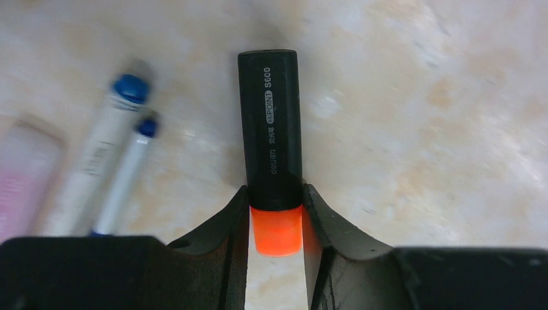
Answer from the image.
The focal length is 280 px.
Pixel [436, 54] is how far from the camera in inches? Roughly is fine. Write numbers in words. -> Five inches.
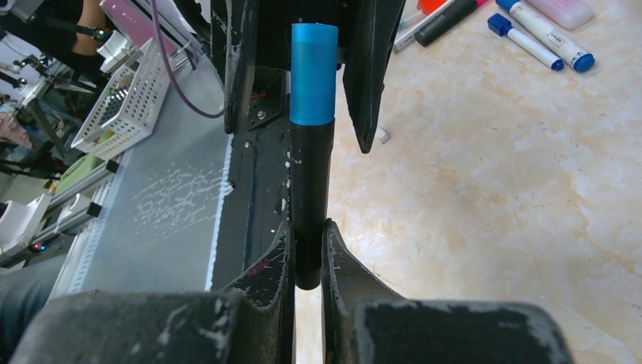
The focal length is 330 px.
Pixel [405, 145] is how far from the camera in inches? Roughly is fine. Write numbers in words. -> Fourteen inches.
